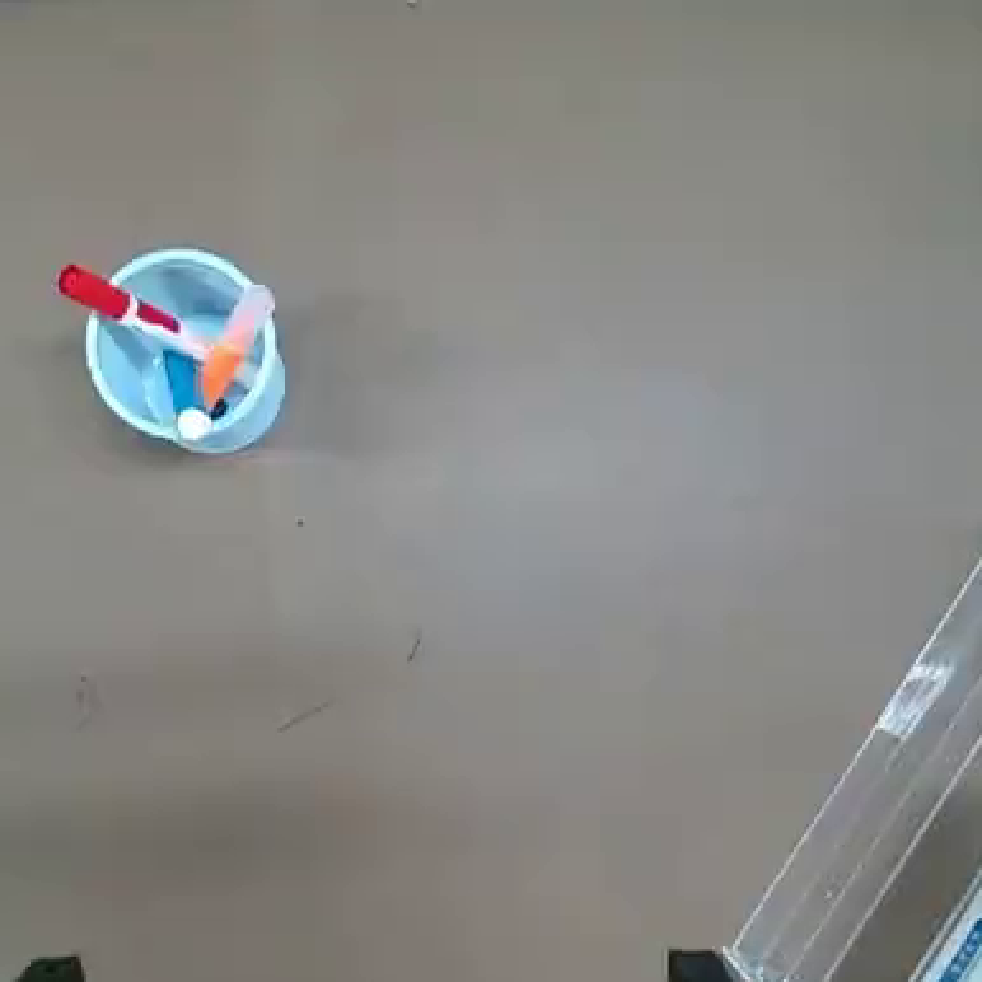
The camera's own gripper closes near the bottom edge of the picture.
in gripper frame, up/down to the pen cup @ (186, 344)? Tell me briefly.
0.150 m up.

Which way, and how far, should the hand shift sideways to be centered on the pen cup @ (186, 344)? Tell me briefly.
Should be 0.120 m left.

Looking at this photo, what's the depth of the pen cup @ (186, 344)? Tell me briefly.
Its depth is about 0.492 m.

